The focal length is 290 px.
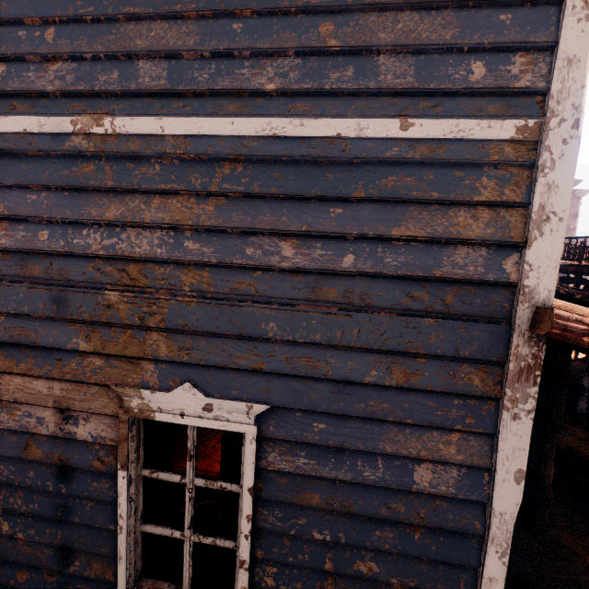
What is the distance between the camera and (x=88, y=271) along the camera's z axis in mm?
1954

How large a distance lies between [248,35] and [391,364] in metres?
2.07

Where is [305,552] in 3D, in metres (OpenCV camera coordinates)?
(0.07, 1.69, 1.93)

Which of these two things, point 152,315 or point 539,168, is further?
point 152,315

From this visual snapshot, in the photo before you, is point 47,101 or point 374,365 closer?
point 374,365

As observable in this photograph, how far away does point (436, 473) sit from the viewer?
5.82 ft

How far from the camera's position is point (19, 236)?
78.1 inches

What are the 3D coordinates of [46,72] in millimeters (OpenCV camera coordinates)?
(-1561, -1399, 1854)

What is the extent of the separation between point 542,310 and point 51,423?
3.18 meters

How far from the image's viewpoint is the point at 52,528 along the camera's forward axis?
2.18m

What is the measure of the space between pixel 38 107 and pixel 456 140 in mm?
2555

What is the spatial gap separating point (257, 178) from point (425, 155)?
95 centimetres

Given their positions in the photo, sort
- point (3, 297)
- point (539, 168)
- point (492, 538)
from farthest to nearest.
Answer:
point (3, 297)
point (492, 538)
point (539, 168)

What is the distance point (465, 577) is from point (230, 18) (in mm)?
3611

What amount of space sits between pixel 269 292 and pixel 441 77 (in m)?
1.49

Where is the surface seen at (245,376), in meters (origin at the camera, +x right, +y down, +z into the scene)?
(-0.31, 0.53, 1.88)

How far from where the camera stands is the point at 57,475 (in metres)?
2.13

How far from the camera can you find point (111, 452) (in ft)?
6.74

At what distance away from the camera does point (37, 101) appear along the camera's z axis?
188cm

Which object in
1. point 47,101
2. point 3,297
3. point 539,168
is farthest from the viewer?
point 3,297

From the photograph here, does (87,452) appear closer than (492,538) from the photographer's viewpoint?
No

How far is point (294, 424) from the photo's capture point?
186 centimetres

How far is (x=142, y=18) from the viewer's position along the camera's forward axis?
1.75 meters
